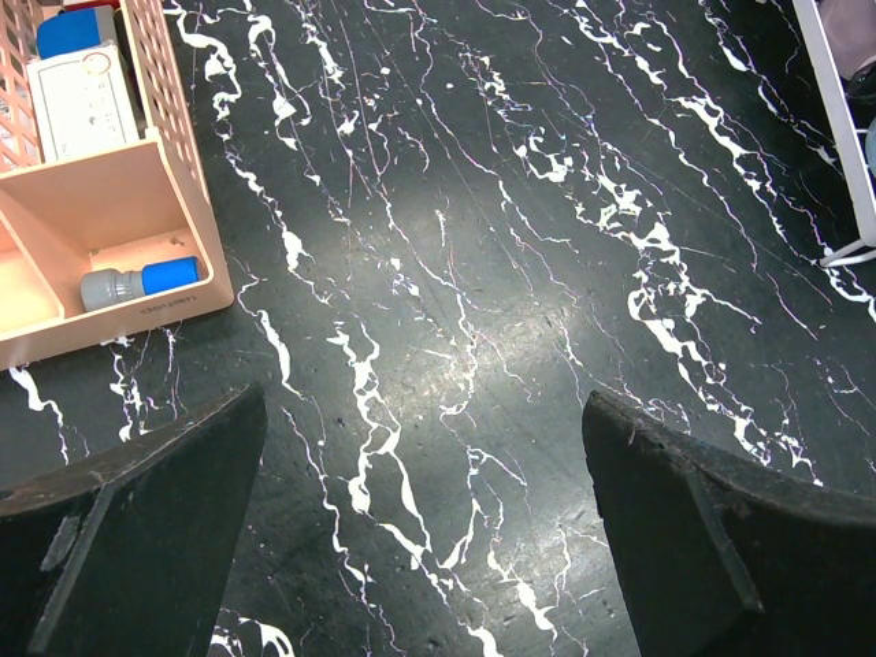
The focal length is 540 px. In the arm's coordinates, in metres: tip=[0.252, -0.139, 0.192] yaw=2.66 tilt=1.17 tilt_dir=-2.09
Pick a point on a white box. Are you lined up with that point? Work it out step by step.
White box: pixel (84, 108)
Spot straight below the gripper: (402, 450)
Error right in the picture ≈ -0.200 m
Error up in the picture ≈ 0.200 m
Picture right, in the arm's axes = (cos(yaw), sin(yaw)) = (cos(2.66), sin(2.66)) = (-0.886, 0.463)
Picture up, in the arm's axes = (-sin(yaw), cos(yaw)) = (-0.463, -0.886)
Move = error right · picture right + error up · picture up = -0.200 · (-0.886, 0.463) + 0.200 · (-0.463, -0.886) = (0.085, -0.270) m
New position = tip + move = (0.252, -0.139) + (0.085, -0.270) = (0.337, -0.409) m
Distance to move = √(0.085² + (-0.270)²) = 0.283 m
Lined up (within 0.02 m)? 0.283 ≥ 0.02, so no
